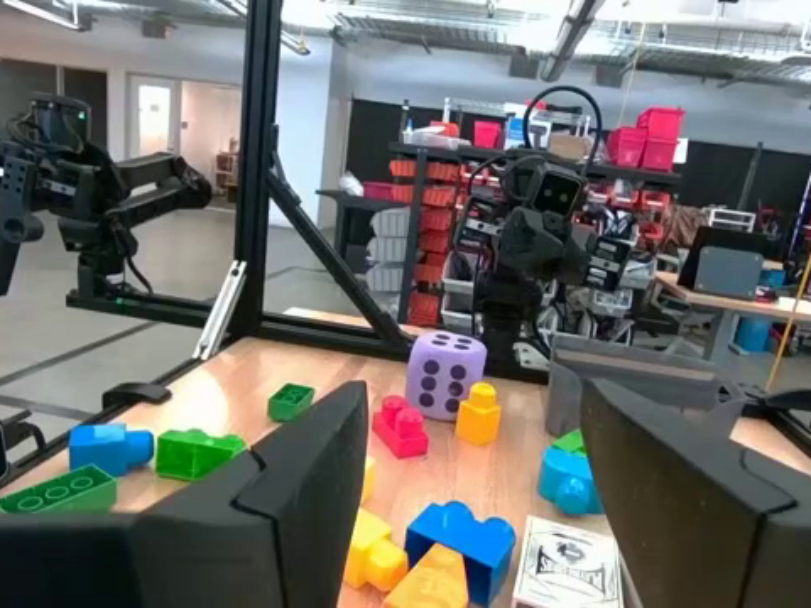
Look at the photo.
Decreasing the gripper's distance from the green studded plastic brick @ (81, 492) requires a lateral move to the left.
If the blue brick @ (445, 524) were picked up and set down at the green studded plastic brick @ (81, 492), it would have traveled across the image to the left.
